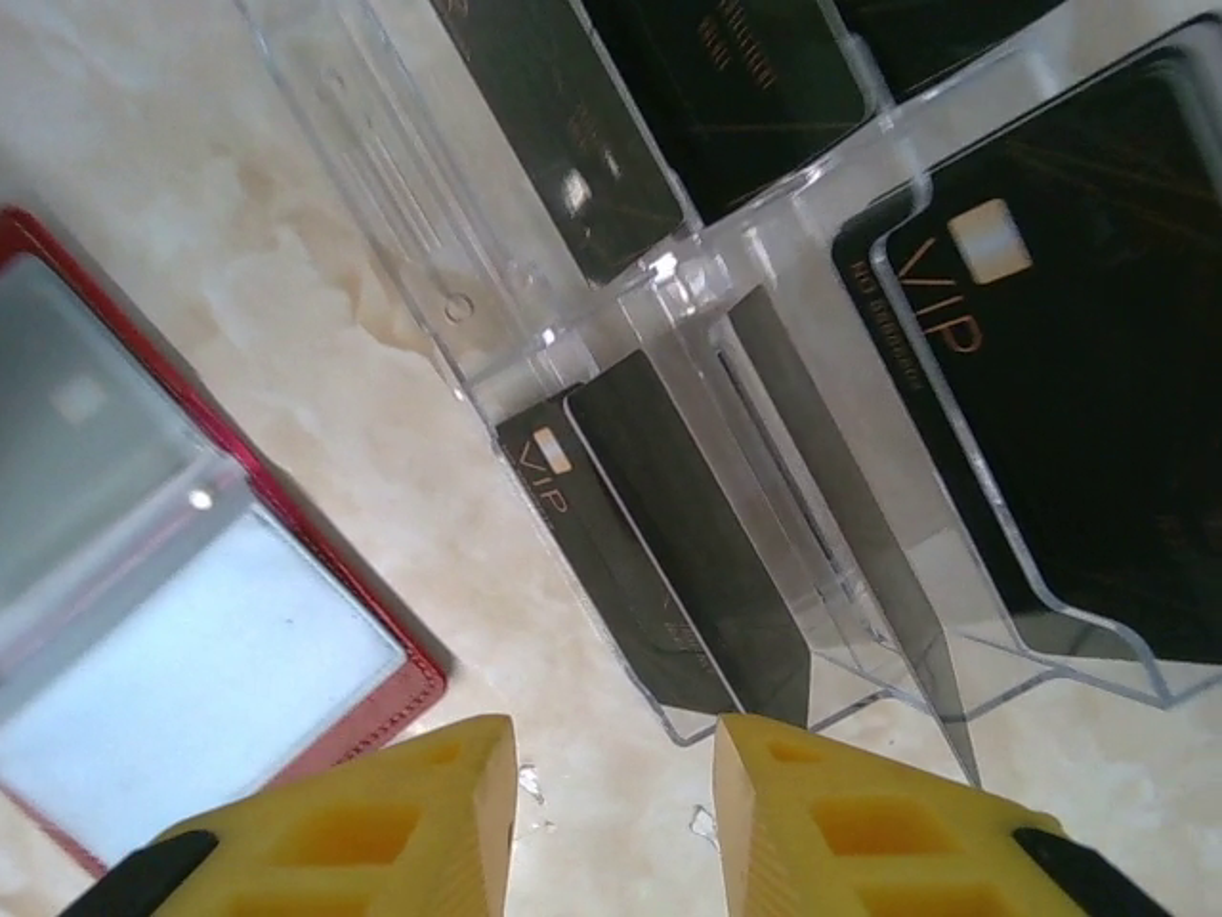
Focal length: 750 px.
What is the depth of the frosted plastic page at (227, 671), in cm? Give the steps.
Physical size ≈ 9.7 cm
Endpoints: (55, 822), (331, 581)
Size in the image = √((331 - 55)² + (822 - 581)²) = 366 px
Depth = focal length · physical size / size in the image = 750 · 9.7 / 366 = 19.9 cm
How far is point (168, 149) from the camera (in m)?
0.182
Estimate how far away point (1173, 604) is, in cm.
11.6
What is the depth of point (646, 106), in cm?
13.4
